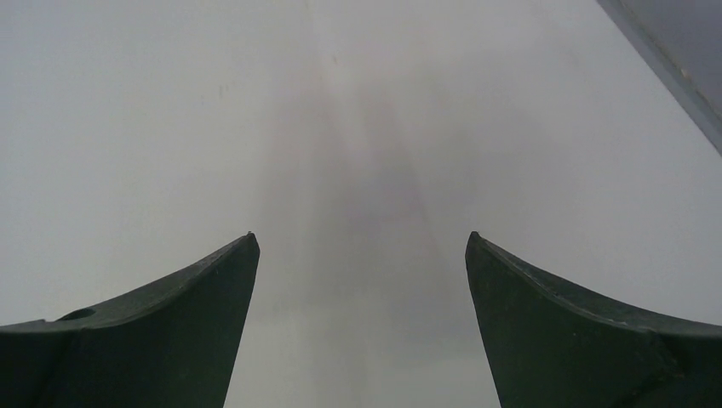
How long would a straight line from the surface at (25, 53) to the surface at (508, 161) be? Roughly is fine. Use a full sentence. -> The direct distance between the surface at (25, 53) and the surface at (508, 161) works out to 43 centimetres.
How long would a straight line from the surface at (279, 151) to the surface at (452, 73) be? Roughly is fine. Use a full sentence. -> The direct distance between the surface at (279, 151) and the surface at (452, 73) works out to 14 centimetres.
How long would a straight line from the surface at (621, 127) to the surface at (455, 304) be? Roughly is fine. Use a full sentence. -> The direct distance between the surface at (621, 127) and the surface at (455, 304) works out to 16 centimetres.
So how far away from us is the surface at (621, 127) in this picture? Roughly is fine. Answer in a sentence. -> The distance between the camera and the surface at (621, 127) comes out to 24 centimetres.
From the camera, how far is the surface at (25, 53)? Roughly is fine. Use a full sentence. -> From where the picture was taken, the surface at (25, 53) is about 33 centimetres away.
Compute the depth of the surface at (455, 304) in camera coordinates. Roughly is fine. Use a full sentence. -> The camera sees the surface at (455, 304) at a depth of 20 centimetres.
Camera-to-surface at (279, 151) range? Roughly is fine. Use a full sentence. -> The distance from the camera to the surface at (279, 151) is 26 centimetres.
